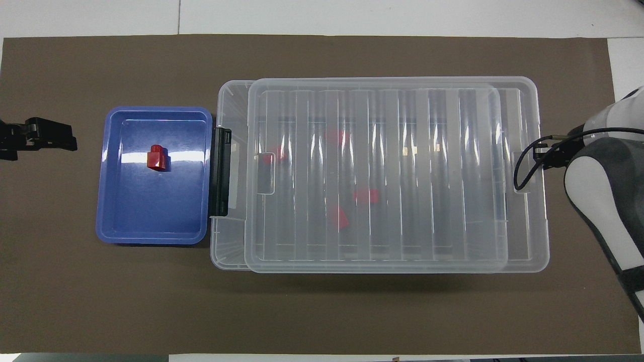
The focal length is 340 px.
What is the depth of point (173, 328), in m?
0.812
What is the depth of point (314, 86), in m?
0.702
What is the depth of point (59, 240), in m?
0.843
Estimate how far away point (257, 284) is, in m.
0.832
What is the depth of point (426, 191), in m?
0.677
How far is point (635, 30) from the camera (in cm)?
90.3
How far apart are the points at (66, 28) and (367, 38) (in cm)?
79.8
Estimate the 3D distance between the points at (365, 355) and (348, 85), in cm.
61.8
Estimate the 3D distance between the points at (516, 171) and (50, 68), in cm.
110.6
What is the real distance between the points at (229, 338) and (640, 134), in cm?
84.4
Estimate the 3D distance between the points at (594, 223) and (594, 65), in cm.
71.5
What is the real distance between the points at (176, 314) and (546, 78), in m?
1.090
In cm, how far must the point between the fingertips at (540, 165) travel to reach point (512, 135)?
8.8
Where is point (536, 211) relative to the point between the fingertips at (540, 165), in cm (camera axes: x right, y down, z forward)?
-3.4, 9.0, -4.1
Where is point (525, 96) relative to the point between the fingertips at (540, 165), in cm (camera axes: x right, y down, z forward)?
-3.7, -13.7, -1.0
